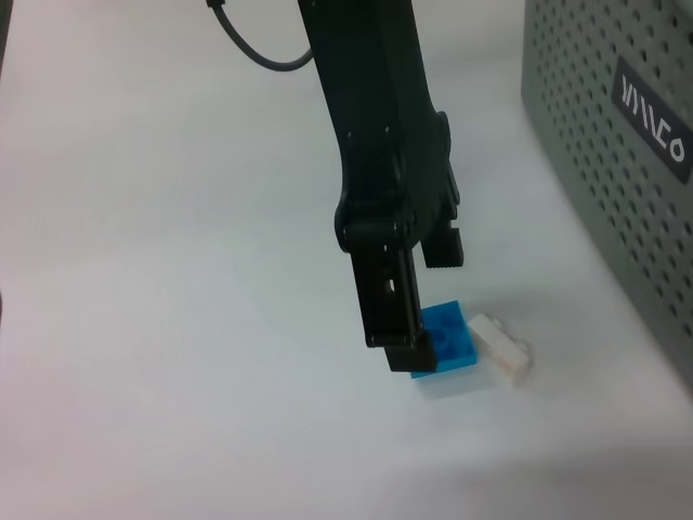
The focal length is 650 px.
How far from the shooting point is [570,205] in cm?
35.6

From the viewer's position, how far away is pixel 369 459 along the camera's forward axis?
0.29 m

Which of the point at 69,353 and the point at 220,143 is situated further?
the point at 220,143

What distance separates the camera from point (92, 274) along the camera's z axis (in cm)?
37.8

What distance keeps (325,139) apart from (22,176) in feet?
0.67

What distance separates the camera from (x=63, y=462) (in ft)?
1.01

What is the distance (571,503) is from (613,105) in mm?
160

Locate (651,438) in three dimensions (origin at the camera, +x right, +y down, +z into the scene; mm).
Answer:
(124, 73, 277)

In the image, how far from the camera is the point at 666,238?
0.26 meters

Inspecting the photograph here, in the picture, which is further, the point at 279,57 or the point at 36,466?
the point at 279,57

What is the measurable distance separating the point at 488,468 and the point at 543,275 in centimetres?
10.5

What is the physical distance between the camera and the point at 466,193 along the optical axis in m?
0.37

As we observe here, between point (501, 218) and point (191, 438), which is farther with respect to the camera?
point (501, 218)

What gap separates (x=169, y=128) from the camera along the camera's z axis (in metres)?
0.45

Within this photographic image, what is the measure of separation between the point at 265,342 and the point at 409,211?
0.15 m

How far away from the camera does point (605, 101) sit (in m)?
0.27

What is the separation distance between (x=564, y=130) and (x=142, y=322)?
23.9 cm

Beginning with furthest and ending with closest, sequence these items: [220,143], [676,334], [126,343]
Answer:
[220,143] → [126,343] → [676,334]

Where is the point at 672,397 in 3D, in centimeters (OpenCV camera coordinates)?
(13.8, 5.7, 28.6)

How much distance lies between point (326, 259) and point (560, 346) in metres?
0.13

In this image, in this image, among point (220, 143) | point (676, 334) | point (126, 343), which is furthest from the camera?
point (220, 143)

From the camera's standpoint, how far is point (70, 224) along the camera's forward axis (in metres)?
0.41

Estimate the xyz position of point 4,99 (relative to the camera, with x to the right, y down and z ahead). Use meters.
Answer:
(-0.262, -0.124, 0.498)
